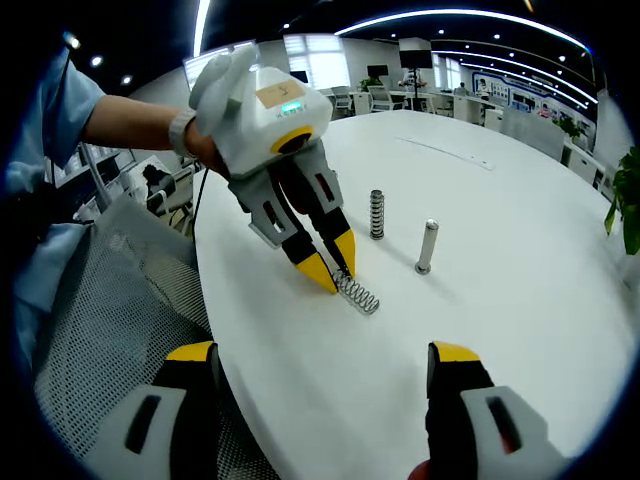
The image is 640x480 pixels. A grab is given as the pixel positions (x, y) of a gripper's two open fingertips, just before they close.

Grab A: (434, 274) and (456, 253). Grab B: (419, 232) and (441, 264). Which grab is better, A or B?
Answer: B

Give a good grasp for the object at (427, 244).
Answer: [[416, 257], [437, 241]]

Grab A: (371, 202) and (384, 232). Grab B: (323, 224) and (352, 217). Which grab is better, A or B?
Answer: A

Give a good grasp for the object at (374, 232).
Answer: [[361, 216], [393, 216]]

